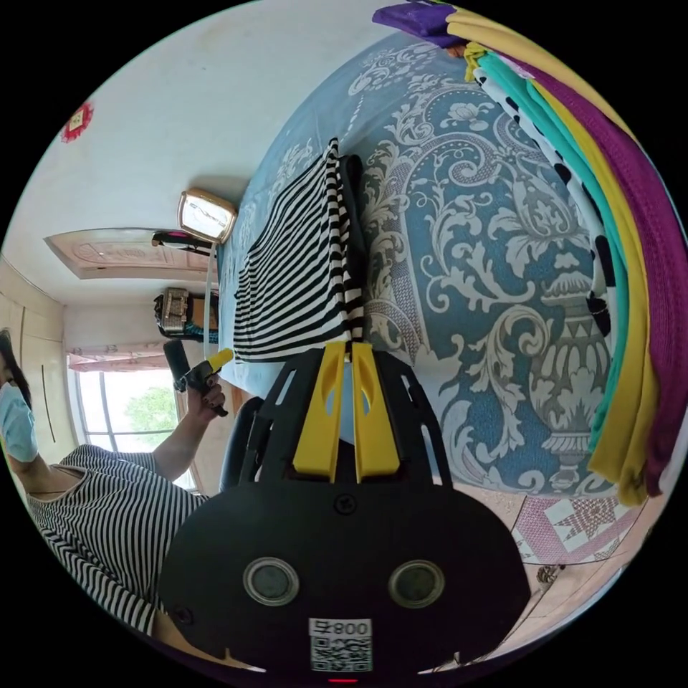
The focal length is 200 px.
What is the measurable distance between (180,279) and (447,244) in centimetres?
278.2

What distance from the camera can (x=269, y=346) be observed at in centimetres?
43.0

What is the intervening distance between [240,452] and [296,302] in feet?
1.422

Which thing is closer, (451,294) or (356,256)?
(451,294)

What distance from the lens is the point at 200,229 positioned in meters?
1.009

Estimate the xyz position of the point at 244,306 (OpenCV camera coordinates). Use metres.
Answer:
(-0.330, -0.136, 0.596)

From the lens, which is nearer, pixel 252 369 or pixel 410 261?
pixel 410 261

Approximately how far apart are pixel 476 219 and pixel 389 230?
0.090 meters

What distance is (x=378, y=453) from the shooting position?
6.4 cm

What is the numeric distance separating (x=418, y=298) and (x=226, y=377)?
3.589 ft

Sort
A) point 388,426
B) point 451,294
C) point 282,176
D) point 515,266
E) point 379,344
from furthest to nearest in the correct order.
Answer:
point 282,176 > point 379,344 > point 451,294 > point 515,266 > point 388,426

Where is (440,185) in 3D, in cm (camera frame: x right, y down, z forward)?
(8.7, -15.0, 13.8)

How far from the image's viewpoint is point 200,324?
231.9 centimetres

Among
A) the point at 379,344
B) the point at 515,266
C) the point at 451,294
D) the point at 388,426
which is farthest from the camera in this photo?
the point at 379,344

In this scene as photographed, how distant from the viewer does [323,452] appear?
0.063m

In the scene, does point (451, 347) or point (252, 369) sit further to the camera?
point (252, 369)

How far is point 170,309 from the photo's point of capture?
1932mm

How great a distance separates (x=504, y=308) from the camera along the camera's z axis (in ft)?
0.363

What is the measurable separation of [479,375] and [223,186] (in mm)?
1371

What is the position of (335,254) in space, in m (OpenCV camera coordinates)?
(-0.013, -0.108, 0.217)

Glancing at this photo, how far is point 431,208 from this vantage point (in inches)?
5.80

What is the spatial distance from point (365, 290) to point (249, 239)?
0.697 meters

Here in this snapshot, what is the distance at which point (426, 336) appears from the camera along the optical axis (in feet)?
0.517
